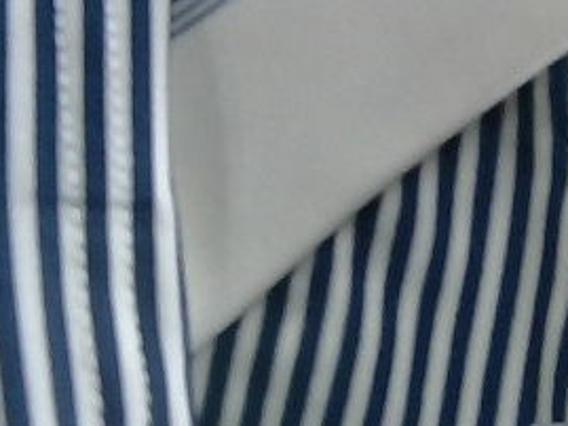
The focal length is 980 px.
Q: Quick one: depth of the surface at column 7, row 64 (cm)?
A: Roughly 13.6 cm from the viewpoint.
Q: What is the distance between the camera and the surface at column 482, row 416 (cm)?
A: It's 15.2 cm away.
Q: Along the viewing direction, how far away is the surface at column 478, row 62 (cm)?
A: 14.8 cm or so.
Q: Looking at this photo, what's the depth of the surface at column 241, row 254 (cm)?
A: It's about 14.7 cm away.
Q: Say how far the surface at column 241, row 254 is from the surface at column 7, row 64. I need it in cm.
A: I'd say 4.3 cm.
